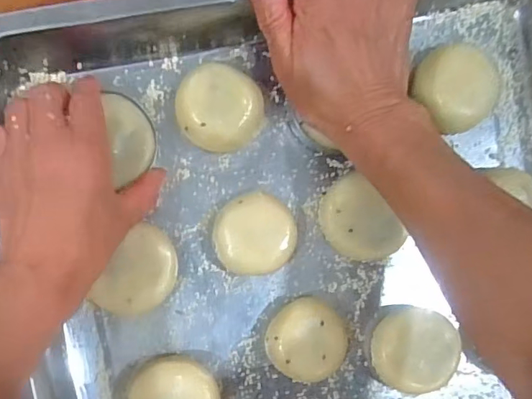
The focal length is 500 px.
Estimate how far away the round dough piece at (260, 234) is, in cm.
33.3
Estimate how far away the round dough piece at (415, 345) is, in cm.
34.3
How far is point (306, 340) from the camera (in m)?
0.325
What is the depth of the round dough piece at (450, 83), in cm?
33.7
